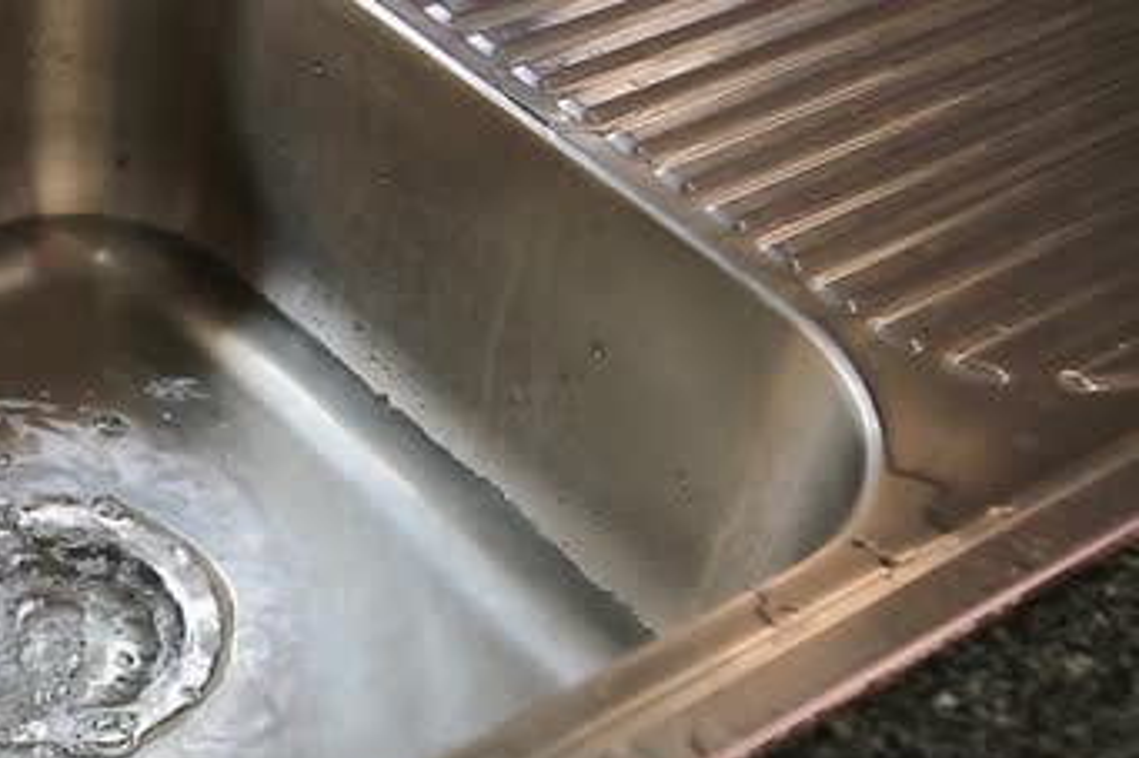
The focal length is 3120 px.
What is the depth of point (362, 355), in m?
1.198
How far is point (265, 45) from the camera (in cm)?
118.9
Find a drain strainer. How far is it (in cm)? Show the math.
Position in the image: (98, 619)
Endpoints: (15, 505), (172, 719)
Apparent size = √((172 − 15)² + (719 − 505)²) = 265 px
Real size ≈ 9.5 cm
Depth = focal length × real size ÷ apparent size = 3120 × 9.5 ÷ 265 = 111.8 cm
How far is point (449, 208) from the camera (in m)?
1.134
